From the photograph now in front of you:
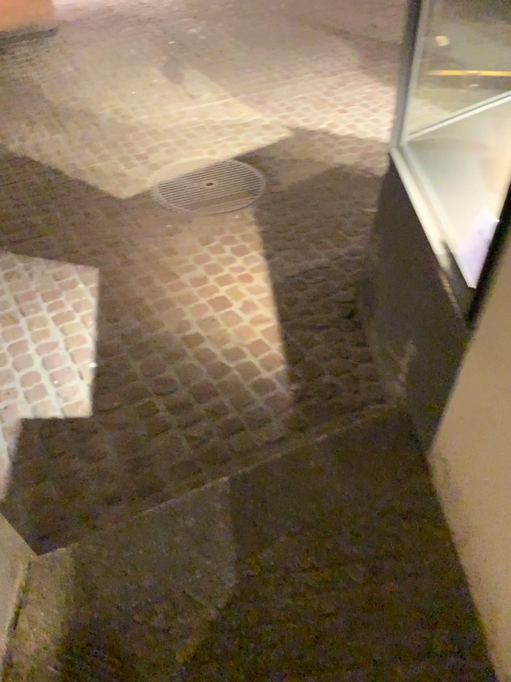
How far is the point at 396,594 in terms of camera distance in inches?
61.2

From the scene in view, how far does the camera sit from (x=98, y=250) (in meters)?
2.96

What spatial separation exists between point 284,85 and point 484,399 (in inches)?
158

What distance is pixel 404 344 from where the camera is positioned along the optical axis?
2.12 meters

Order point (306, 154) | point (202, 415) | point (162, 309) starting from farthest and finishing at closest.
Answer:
point (306, 154), point (162, 309), point (202, 415)

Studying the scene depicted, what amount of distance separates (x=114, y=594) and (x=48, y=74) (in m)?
4.51

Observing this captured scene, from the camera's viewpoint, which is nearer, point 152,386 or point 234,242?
point 152,386

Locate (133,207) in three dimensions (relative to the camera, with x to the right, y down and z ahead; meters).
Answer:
(-0.71, -0.73, 3.28)

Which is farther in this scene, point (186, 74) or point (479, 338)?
point (186, 74)

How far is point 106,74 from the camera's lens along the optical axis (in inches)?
189

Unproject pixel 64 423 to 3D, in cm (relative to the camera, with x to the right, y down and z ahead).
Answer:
(-72, 34, 213)

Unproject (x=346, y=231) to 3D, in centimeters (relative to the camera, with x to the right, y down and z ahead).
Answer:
(51, -56, 312)

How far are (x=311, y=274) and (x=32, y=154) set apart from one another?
217 cm

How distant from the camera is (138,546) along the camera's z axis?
5.54 ft

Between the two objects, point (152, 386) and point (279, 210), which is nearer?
point (152, 386)

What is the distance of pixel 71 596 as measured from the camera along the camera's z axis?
158cm

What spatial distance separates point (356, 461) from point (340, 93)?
366cm

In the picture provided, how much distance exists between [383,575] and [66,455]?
45.7 inches

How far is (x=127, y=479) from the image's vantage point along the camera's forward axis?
1.97 metres

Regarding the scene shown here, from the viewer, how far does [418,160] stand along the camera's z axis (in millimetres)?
1930

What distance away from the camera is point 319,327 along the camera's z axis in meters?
2.54

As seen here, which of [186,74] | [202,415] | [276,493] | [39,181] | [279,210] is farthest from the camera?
[186,74]

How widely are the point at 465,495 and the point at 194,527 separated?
796mm
